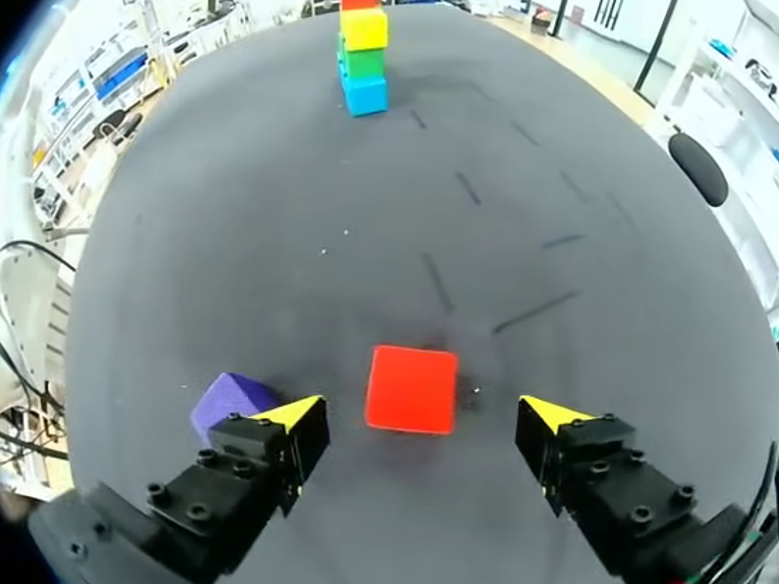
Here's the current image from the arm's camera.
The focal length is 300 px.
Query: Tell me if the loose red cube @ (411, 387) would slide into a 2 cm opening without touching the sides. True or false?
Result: False.
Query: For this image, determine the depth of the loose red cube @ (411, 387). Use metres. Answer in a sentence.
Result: From the viewpoint of this photo, the loose red cube @ (411, 387) is 0.102 m away.
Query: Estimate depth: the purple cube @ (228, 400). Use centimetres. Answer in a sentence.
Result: In camera coordinates, the purple cube @ (228, 400) has a depth of 9.2 cm.
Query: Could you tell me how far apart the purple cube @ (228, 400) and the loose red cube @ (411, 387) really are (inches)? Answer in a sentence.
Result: The estimated distance from the loose red cube @ (411, 387) to the purple cube @ (228, 400) is 2.9 in.
